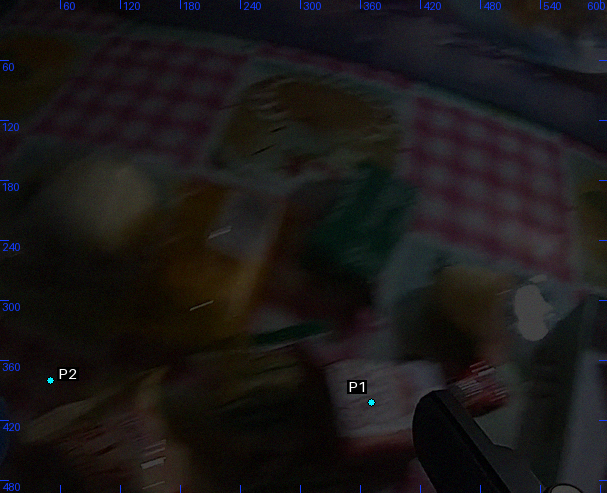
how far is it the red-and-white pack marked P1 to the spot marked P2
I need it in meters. 0.153 m
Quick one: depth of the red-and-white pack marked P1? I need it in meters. 0.186 m
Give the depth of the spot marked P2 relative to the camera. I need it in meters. 0.213 m
